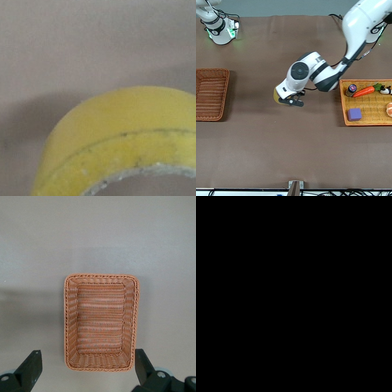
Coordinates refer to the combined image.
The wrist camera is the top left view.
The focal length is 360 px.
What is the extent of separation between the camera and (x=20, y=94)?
0.810ft

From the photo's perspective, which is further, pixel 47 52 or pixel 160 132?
pixel 47 52

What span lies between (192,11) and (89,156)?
6.78 inches

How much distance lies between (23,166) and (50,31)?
9.7 cm

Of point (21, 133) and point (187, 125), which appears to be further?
point (21, 133)

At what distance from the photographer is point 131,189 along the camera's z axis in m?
0.277

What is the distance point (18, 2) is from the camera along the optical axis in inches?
9.26

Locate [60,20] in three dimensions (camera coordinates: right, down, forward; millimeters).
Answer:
(-25, -52, 243)

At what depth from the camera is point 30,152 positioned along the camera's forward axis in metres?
0.256

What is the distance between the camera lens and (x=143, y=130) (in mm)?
122

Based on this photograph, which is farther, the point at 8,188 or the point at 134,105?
the point at 8,188

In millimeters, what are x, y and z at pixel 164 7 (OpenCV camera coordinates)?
(45, -62, 256)

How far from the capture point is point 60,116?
0.838 feet

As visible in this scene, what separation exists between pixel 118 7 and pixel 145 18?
2.0 centimetres

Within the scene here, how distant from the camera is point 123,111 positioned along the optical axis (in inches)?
5.44

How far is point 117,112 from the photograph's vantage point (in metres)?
0.140

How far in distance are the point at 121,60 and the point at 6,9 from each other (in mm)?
85

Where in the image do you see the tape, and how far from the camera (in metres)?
[140,126], 0.125 metres
